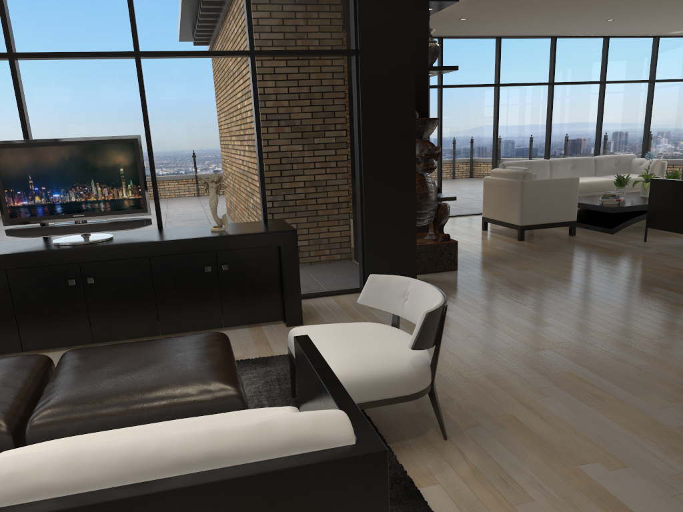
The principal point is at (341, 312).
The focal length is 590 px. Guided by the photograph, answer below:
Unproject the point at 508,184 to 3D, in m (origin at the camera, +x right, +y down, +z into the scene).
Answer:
(2.13, -1.64, 7.52)

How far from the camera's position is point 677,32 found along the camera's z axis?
31.4 feet

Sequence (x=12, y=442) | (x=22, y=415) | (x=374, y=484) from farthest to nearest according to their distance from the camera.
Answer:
(x=22, y=415)
(x=12, y=442)
(x=374, y=484)

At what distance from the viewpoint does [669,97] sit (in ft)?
33.7

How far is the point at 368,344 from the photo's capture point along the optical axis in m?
2.74

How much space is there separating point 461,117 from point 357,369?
25.8 feet

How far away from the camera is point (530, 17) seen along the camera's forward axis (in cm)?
767

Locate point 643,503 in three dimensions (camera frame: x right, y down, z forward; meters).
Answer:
(1.15, 0.73, 2.24)

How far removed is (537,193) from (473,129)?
8.66 ft

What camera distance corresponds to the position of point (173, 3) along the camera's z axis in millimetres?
4402

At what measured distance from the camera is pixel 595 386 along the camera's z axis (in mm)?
3254

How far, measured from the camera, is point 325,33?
4.74m

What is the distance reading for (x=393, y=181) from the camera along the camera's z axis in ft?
16.8

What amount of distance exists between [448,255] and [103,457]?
5113mm

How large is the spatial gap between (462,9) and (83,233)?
5199mm

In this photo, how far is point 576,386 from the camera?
3266 mm

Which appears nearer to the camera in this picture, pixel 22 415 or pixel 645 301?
pixel 22 415

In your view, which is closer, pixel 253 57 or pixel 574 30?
pixel 253 57

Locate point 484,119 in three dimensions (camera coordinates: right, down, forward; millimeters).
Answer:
(2306, -3108, 9491)

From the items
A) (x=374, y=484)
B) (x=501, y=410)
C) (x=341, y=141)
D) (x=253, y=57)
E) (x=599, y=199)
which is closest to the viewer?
(x=374, y=484)

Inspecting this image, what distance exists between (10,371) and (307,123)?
3189 millimetres

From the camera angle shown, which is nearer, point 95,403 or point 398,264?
point 95,403

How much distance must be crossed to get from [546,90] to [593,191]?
1.87 m
